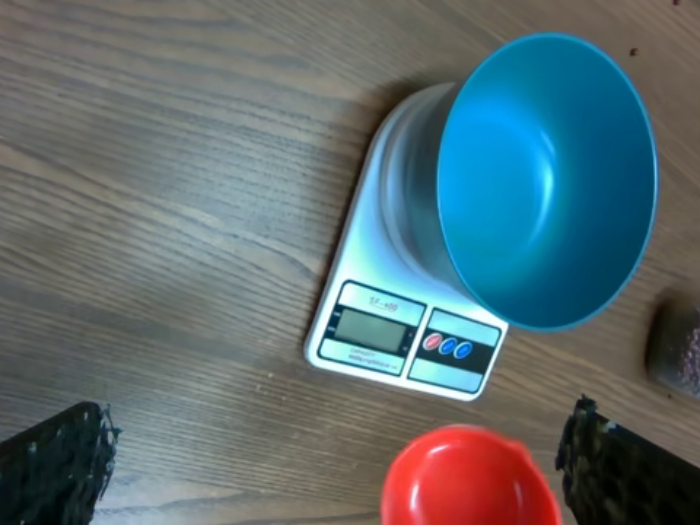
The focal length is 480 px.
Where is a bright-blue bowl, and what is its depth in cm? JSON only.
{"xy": [544, 174], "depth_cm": 33.8}
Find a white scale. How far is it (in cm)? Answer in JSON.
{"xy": [382, 328], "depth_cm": 32.5}
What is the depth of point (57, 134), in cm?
25.6
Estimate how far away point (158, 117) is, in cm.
27.6
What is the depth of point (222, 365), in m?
0.301
